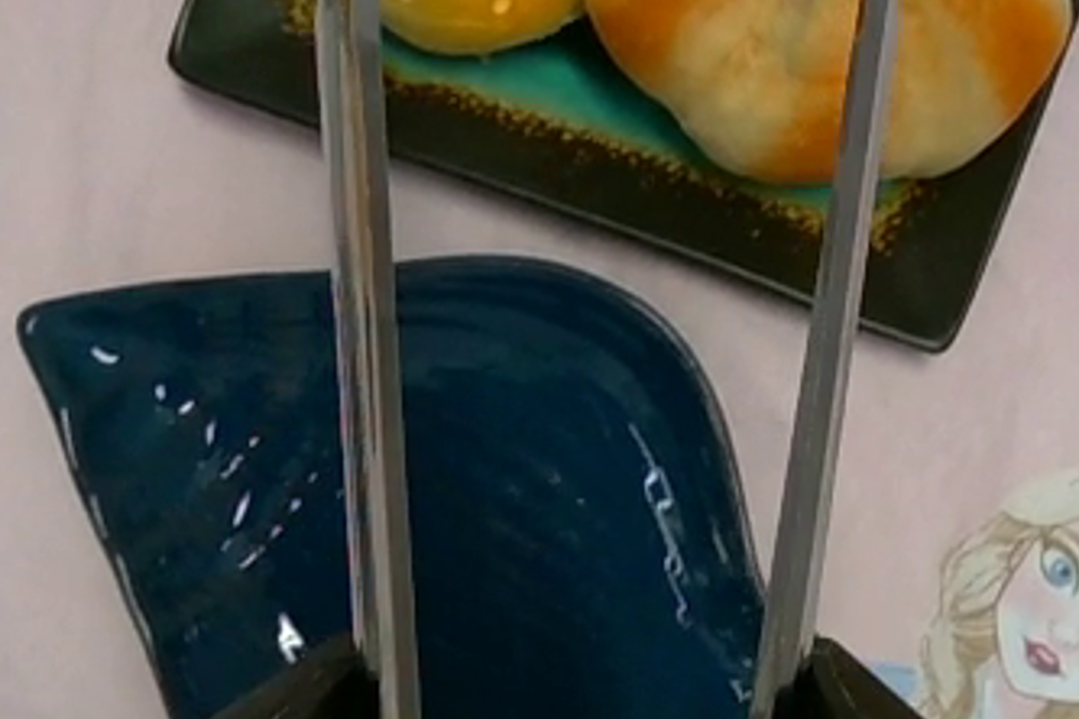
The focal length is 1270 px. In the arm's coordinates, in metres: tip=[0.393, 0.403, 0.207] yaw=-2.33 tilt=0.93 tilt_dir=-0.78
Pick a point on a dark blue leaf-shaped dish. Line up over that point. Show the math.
Dark blue leaf-shaped dish: at (584, 555)
Where the gripper would land: (600, 613)
Error right in the picture ≈ -0.004 m
Error up in the picture ≈ 0.014 m
Picture right, in the arm's axes = (cos(yaw), sin(yaw)) = (cos(-2.33), sin(-2.33)) = (-0.688, -0.725)
Picture up, in the arm's axes = (-sin(yaw), cos(yaw)) = (0.725, -0.688)
Move = error right × picture right + error up × picture up = -0.004 × (-0.688, -0.725) + 0.014 × (0.725, -0.688) = (0.013, -0.007) m
New position = tip + move = (0.393, 0.403) + (0.013, -0.007) = (0.406, 0.396) m
Distance to move = √(0.013² + (-0.007)²) = 0.015 m
Lined up already (within 0.02 m)? 0.015 < 0.02, so yes
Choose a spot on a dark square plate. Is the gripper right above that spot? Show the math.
Dark square plate: at (542, 124)
Where the gripper would land: (600, 613)
Error right in the picture ≈ -0.016 m
Error up in the picture ≈ 0.121 m
Picture right, in the arm's axes = (cos(yaw), sin(yaw)) = (cos(-2.33), sin(-2.33)) = (-0.688, -0.725)
Picture up, in the arm's axes = (-sin(yaw), cos(yaw)) = (0.725, -0.688)
Move = error right × picture right + error up × picture up = -0.016 × (-0.688, -0.725) + 0.121 × (0.725, -0.688) = (0.099, -0.072) m
New position = tip + move = (0.393, 0.403) + (0.099, -0.072) = (0.492, 0.331) m
Distance to move = √(0.099² + (-0.072)²) = 0.122 m
Lined up (within 0.02 m)? 0.122 ≥ 0.02, so no
